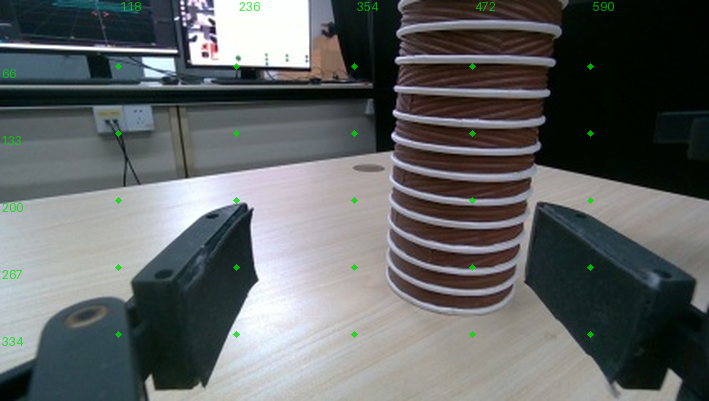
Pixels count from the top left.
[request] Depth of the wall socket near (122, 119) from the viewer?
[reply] Estimated at 46.9 inches.
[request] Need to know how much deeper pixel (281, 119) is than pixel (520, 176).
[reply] My estimate is 51.4 inches.
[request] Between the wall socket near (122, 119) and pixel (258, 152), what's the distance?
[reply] Somewhere around 19.1 inches.
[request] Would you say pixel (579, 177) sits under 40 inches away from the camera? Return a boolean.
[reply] true
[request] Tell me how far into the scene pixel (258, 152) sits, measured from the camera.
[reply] Roughly 58.8 inches from the viewpoint.
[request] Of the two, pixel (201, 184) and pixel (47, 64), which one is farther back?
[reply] Probably pixel (47, 64).
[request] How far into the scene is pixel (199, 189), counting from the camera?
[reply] Somewhere near 18.0 inches.
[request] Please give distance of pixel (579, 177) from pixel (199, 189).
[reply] approx 20.9 inches
